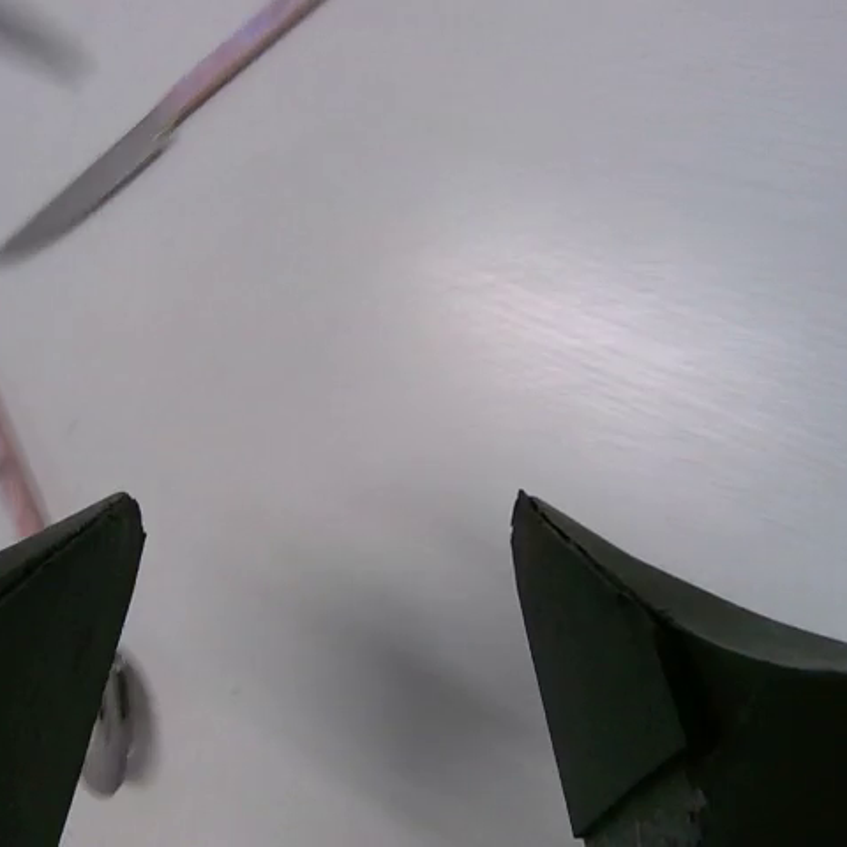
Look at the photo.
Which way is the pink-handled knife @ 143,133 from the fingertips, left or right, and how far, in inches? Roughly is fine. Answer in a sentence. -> Measured sideways from the fingers, the position of the pink-handled knife @ 143,133 is 4in left.
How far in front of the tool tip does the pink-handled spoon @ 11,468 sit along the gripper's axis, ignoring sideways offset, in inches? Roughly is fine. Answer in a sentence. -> To be level with the pink-handled spoon @ 11,468, the gripper must still advance 5in.
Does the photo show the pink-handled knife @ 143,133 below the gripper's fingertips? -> No.
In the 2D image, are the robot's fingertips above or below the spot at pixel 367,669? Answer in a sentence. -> In the 2D image, the robot's fingertips are above the spot at pixel 367,669.
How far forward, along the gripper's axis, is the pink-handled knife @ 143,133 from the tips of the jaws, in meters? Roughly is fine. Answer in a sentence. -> The gripper's remaining advance to be level with the pink-handled knife @ 143,133 is 0.23m.
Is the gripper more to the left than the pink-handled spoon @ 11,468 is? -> No
